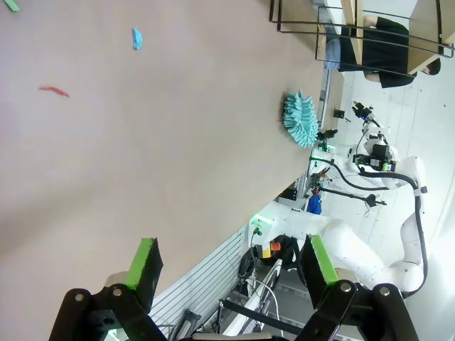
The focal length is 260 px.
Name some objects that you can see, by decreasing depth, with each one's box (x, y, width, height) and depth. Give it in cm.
blue object: [284, 91, 34, 57], 61.0 cm
blue object: [132, 28, 10, 22], 20.4 cm
green block: [311, 235, 28, 51], 10.1 cm

